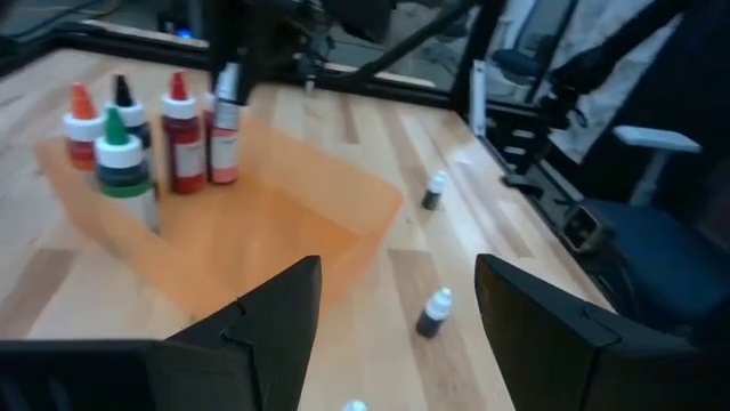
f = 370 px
**I'm curious how wide the bottle near (180, 121) is.**
1.2 inches

**Roughly how long would you say the bottle near (180, 121) is?**
4.6 inches

**How far away from the viewer does the bottle near (180, 121) sit?**
13.3 inches

